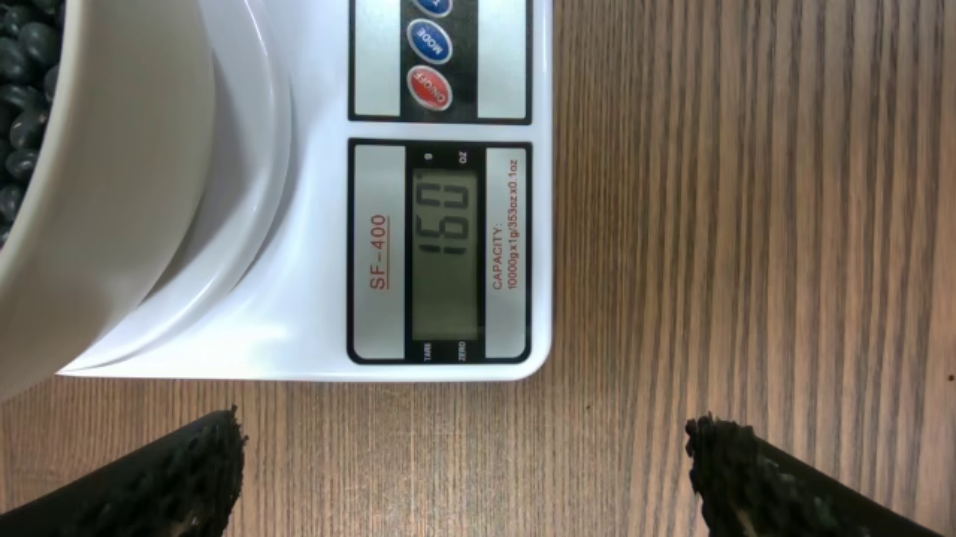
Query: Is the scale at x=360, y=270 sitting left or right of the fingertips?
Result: left
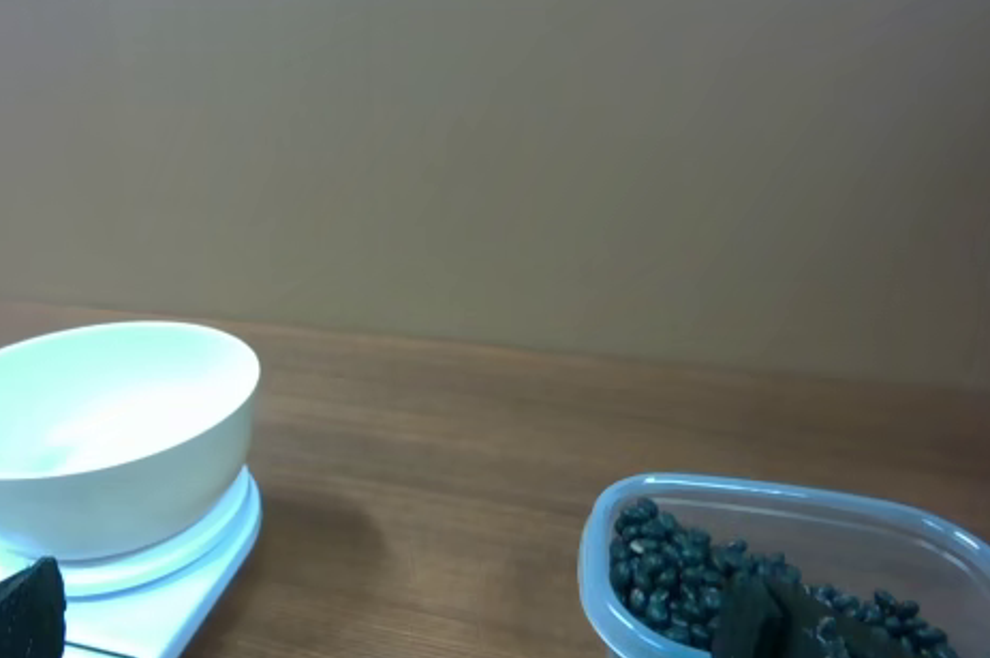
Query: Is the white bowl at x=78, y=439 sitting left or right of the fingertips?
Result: left
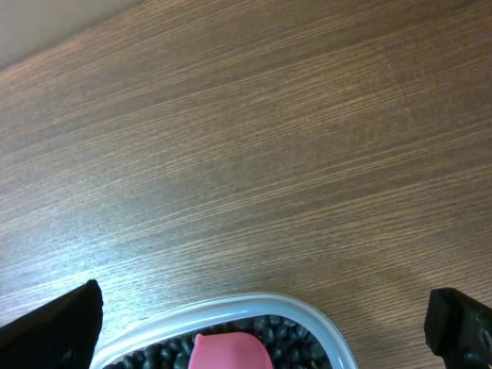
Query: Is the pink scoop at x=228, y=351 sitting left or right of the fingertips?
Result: left
